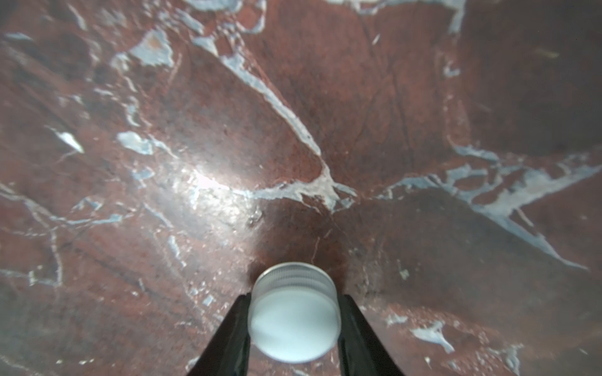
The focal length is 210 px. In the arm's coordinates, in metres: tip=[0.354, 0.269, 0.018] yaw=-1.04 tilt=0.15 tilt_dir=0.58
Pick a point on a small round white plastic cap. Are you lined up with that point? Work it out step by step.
Small round white plastic cap: pixel (293, 310)
Going straight down, the gripper lands at: (297, 305)
Gap right in the image ≈ -0.002 m
Gap up in the image ≈ 0.010 m (measured in the arm's xy plane; from this camera angle, the point appears below the landing spot)
Image right, in the arm's axes = (cos(yaw), sin(yaw)) = (cos(-1.04), sin(-1.04)) = (0.506, -0.862)
Image up, in the arm's axes = (-sin(yaw), cos(yaw)) = (0.862, 0.506)
Move = gap right · image right + gap up · image up = -0.002 · (0.506, -0.862) + 0.010 · (0.862, 0.506) = (0.008, 0.007) m
New position = tip + move = (0.354, 0.269) + (0.008, 0.007) = (0.362, 0.276) m
Length of the move = √(0.008² + 0.007²) = 0.011 m
Lined up (within 0.02 m)? 0.011 < 0.02, so yes
